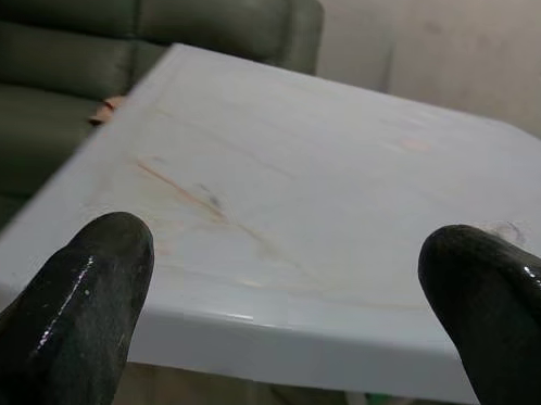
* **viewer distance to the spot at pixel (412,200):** 0.432 meters
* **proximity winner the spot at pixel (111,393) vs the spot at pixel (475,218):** The spot at pixel (111,393)
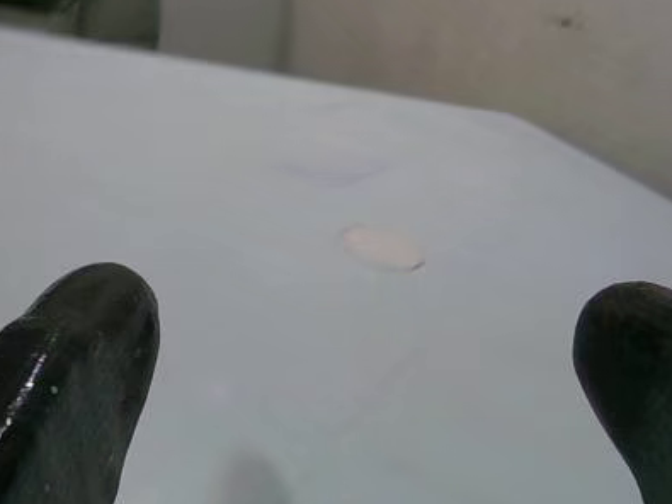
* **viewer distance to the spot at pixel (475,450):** 0.243 meters
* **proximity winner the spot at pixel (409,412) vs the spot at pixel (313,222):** The spot at pixel (409,412)
